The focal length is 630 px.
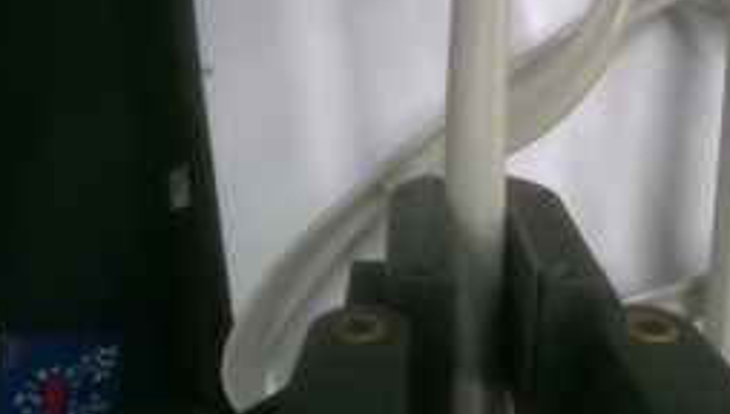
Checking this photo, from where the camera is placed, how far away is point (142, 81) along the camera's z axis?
0.26 m

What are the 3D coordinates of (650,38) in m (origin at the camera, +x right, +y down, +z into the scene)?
(0.087, -0.051, 0.183)

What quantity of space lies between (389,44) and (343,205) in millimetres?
55

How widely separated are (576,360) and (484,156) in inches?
1.54

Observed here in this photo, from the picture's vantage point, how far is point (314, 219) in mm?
190

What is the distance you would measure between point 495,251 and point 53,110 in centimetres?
21.6

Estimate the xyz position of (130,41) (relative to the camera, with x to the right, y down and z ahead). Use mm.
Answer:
(-96, -68, 261)

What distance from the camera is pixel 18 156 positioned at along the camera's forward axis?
0.24 meters

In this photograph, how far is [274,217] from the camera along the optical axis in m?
0.19

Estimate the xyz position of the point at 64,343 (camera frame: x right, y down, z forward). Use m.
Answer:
(-0.113, 0.052, 0.247)

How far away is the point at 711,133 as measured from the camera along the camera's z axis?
0.578 ft

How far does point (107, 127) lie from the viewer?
25.9cm

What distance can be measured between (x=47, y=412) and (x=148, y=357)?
3.9 centimetres

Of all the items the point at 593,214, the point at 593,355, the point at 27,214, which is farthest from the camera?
the point at 27,214

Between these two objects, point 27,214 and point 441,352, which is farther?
point 27,214

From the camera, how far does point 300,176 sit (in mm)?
192

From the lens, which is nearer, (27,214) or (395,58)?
(395,58)

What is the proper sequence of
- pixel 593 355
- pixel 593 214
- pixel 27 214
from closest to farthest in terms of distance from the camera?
pixel 593 355
pixel 593 214
pixel 27 214

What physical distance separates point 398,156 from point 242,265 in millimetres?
57

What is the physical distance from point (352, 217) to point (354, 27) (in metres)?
0.06

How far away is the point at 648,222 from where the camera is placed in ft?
0.57

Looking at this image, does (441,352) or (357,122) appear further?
(357,122)

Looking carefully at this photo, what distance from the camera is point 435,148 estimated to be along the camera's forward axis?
0.18 meters
